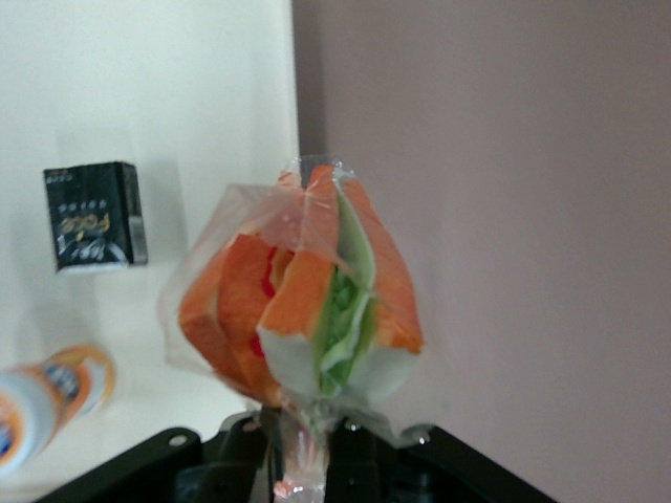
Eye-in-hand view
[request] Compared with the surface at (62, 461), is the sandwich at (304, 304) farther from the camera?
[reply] No.
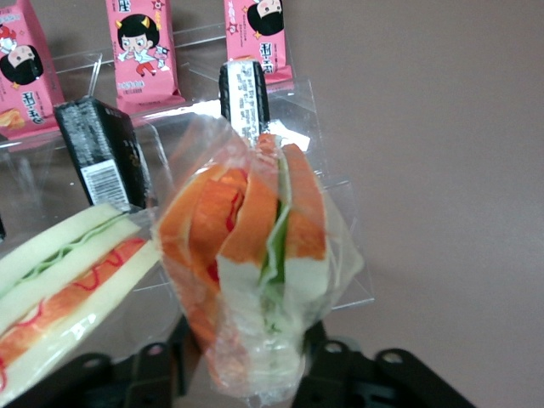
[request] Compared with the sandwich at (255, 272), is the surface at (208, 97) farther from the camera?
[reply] Yes.
